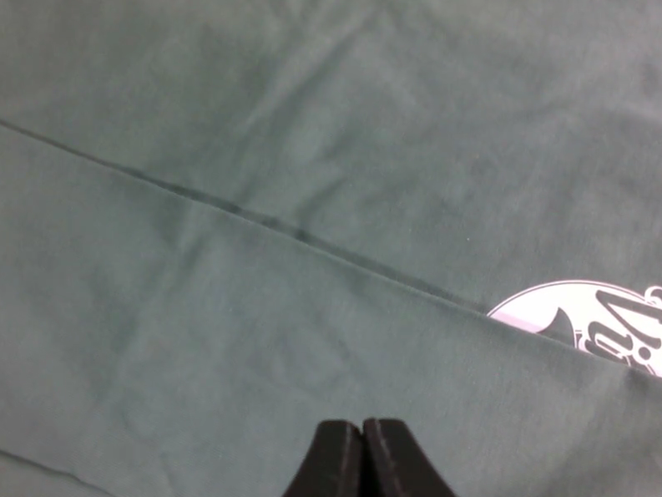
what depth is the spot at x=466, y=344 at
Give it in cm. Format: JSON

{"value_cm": 25.0}

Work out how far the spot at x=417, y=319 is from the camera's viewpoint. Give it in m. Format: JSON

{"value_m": 0.255}

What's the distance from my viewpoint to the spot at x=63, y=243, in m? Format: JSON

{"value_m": 0.280}

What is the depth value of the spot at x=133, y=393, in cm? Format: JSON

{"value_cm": 25.9}

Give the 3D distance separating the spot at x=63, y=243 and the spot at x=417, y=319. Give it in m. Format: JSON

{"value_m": 0.132}

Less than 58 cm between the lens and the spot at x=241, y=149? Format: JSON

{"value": true}

